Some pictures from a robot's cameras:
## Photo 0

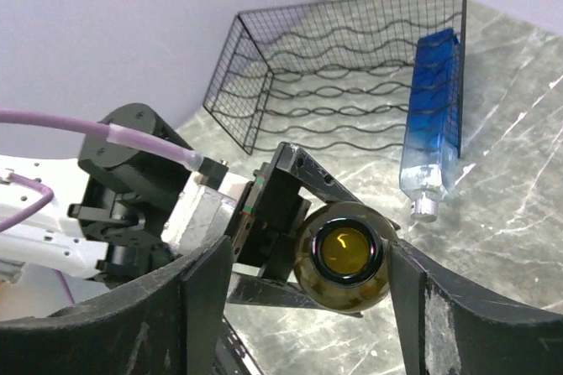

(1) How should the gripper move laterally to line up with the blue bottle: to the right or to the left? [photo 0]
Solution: Right.
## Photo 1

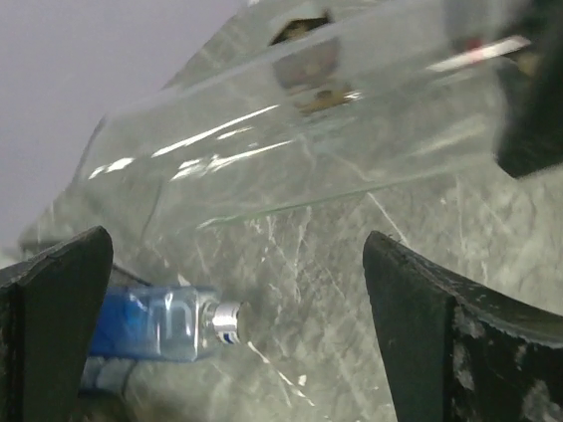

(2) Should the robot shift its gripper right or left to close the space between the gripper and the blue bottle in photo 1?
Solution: Left.
